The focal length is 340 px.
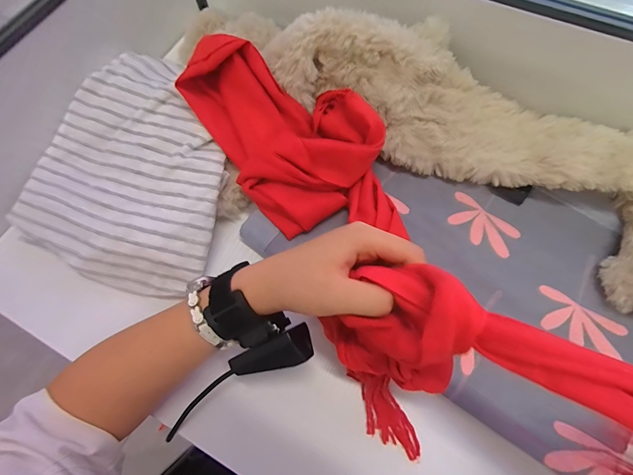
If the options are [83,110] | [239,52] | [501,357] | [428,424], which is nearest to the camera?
[501,357]

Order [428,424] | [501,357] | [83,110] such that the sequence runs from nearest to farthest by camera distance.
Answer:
[501,357] → [428,424] → [83,110]

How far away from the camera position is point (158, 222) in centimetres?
36.7

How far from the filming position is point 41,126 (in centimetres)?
45.5

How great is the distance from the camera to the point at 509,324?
0.189 metres

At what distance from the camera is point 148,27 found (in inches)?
19.91

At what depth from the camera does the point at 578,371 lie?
0.535ft

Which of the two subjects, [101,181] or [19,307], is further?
[19,307]

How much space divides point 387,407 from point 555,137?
1.102 feet

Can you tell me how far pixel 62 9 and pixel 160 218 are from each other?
0.265 metres

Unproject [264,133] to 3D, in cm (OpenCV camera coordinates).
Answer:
(-5.6, -11.2, 37.0)

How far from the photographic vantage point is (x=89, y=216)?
37.7 cm

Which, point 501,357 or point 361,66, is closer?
point 501,357

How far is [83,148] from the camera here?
1.371 ft

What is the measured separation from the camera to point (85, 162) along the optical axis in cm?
41.4

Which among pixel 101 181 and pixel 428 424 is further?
pixel 101 181

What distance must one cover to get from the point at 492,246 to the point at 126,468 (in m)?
1.180

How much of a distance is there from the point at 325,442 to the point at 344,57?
415mm

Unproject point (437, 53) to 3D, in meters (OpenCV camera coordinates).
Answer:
(0.130, -0.197, 0.369)

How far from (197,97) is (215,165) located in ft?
0.262

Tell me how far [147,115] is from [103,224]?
137 millimetres

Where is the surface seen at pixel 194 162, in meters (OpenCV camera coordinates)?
(-0.134, -0.083, 0.379)

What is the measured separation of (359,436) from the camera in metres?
0.350
